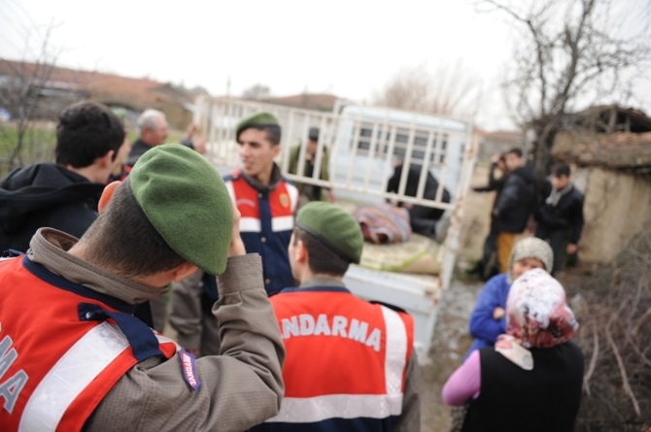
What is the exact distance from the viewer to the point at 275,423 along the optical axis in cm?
140

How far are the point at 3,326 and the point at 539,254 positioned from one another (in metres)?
2.56

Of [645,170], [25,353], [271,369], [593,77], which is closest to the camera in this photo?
[25,353]

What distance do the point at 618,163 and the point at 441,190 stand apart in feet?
14.5

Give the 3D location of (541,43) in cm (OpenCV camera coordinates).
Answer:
(289, -231, 550)

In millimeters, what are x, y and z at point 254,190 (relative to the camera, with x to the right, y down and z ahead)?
(-450, -159, 2594)

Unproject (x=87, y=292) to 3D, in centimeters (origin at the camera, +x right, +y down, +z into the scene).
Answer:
(-49, 16, 85)

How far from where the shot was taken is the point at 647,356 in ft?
9.60

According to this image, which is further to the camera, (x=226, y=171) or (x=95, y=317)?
(x=226, y=171)

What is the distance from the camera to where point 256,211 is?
2.54m

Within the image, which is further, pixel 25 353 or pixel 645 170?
pixel 645 170

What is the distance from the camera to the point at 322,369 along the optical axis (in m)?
1.44

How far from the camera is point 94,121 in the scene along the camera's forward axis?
1.82m

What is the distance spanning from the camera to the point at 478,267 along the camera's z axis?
6453mm

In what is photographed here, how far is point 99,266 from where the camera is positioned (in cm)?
89

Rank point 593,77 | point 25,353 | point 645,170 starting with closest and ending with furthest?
point 25,353 → point 593,77 → point 645,170

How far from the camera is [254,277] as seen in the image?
3.67 feet

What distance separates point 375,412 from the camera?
1497mm

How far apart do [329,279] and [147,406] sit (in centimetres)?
93

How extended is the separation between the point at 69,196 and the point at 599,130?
7989 millimetres

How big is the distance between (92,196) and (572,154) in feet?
26.7

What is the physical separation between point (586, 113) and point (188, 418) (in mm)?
6707

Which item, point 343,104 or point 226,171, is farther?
point 343,104
